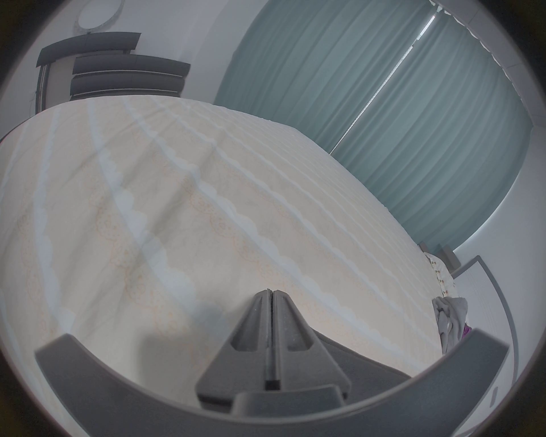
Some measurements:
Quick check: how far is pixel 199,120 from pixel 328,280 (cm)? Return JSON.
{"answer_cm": 36.2}
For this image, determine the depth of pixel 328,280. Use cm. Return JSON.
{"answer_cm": 14.7}
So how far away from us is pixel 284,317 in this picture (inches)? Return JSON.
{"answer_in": 2.6}
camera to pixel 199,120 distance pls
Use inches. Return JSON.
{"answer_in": 10.1}
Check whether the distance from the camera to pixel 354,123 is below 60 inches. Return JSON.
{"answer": true}
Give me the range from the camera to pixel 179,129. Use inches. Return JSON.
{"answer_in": 7.8}
